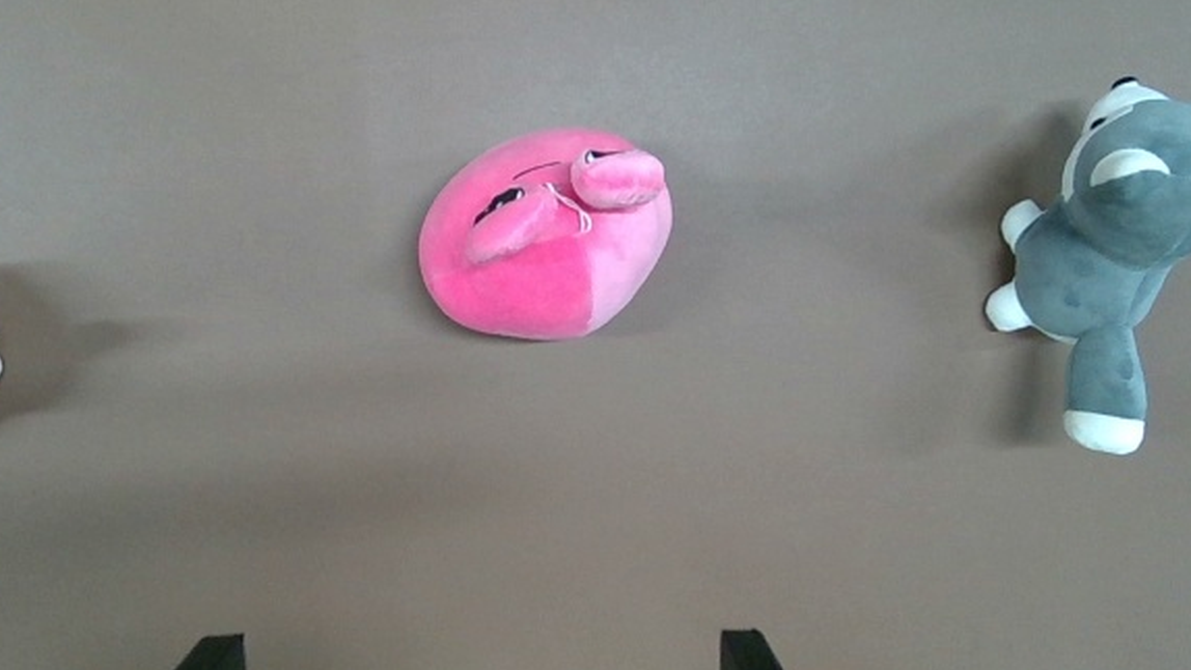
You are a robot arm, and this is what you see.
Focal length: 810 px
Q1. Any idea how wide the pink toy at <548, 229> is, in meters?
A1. 0.179 meters

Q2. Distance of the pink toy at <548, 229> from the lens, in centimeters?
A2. 51.8 centimeters

